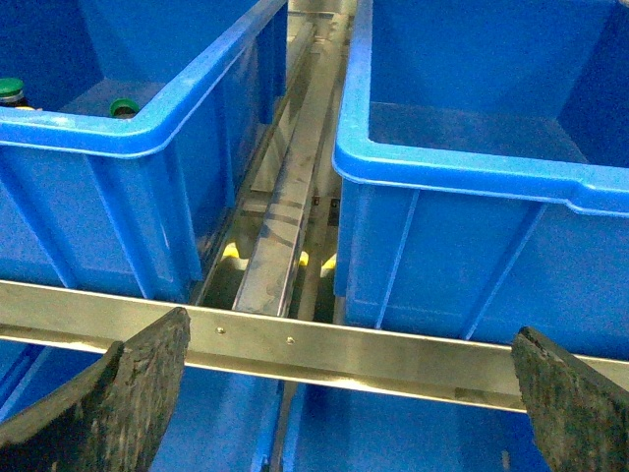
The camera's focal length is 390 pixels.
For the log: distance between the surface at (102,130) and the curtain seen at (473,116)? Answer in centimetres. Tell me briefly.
I don't see the curtain anywhere in the frame.
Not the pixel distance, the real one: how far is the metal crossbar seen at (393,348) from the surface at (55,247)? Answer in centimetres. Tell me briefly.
Best guess: 24.9 cm.
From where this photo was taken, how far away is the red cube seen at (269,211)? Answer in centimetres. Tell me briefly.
I can't spot any red cube.
